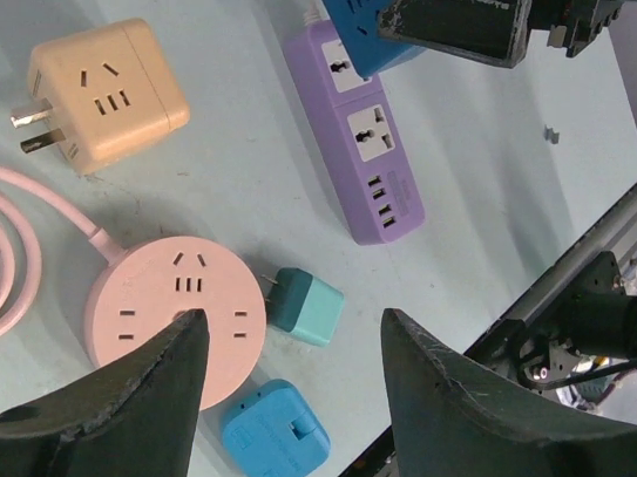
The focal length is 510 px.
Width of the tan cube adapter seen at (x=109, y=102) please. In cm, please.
6.9

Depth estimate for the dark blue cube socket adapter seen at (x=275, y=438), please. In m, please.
0.317

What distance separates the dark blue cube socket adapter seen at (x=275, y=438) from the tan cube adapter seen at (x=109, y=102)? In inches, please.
8.5

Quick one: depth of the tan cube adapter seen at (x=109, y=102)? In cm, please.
23.7

